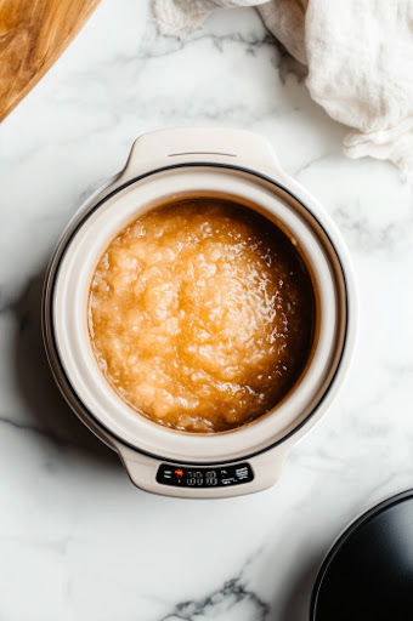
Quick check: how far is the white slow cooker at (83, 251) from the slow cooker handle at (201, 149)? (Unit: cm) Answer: 14.1 cm
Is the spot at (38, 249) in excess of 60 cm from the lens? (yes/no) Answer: Yes
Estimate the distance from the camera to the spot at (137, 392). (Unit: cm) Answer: 118.5 cm
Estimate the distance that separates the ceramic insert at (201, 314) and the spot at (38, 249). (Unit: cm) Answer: 19.9 cm
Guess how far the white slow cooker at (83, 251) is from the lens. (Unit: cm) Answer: 114.4 cm
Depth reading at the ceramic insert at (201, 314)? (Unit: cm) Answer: 119.2 cm
